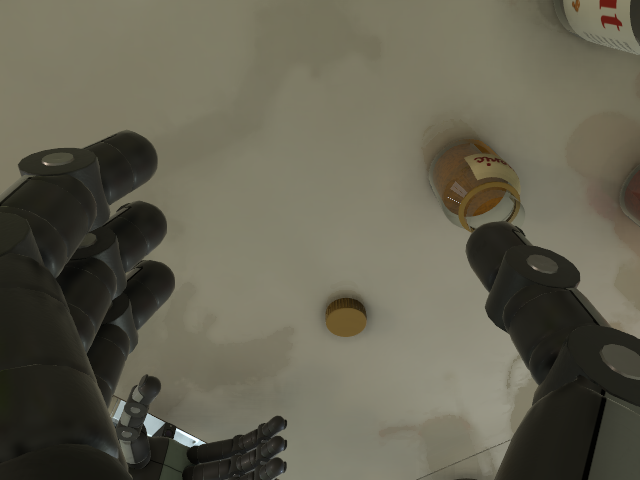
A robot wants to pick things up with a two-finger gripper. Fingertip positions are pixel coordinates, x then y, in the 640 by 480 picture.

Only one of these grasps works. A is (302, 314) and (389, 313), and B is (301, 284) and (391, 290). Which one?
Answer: A

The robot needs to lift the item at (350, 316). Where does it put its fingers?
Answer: [[314, 316], [377, 311]]

